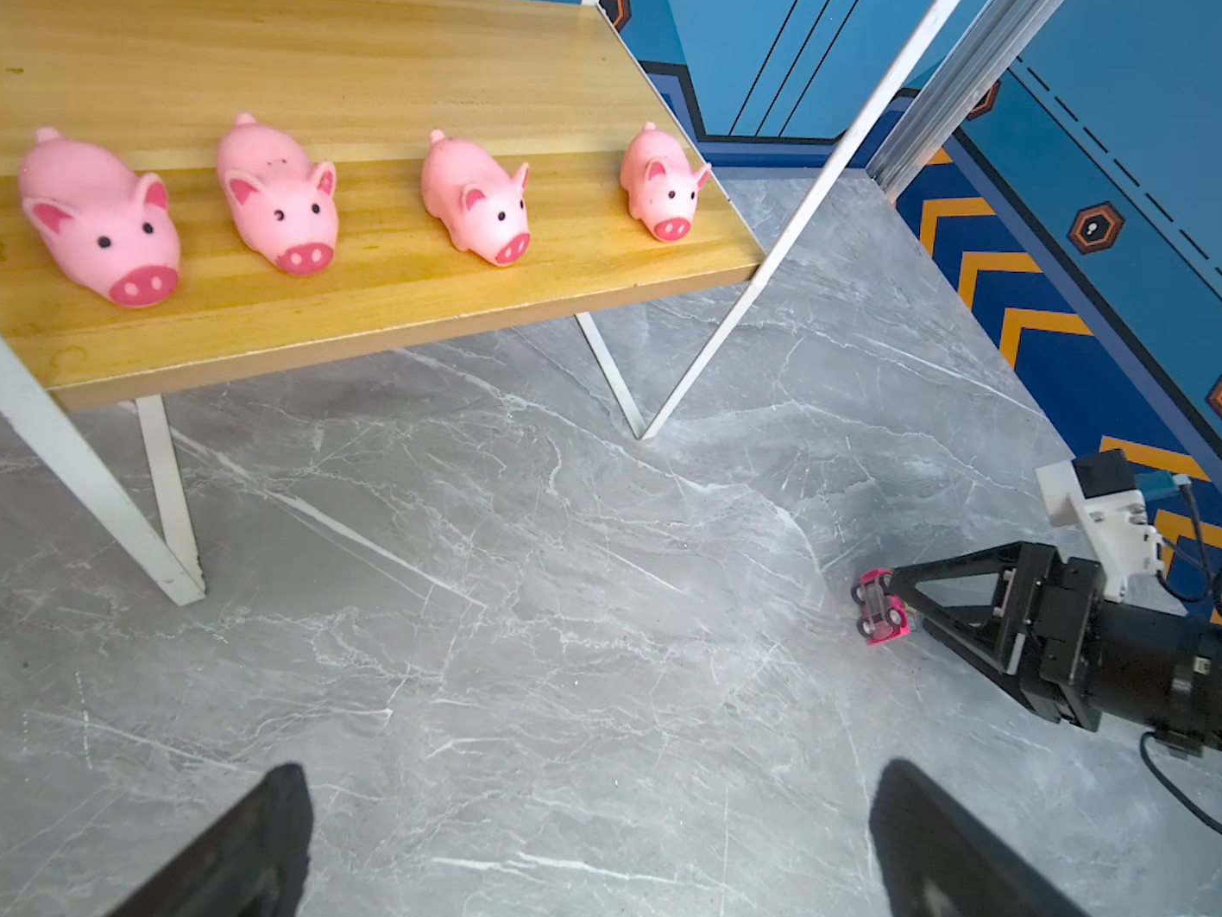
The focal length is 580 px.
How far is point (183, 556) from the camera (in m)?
0.29
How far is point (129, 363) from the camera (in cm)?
16.9
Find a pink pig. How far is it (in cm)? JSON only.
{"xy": [97, 209], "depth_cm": 15.9}
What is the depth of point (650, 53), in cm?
50.7
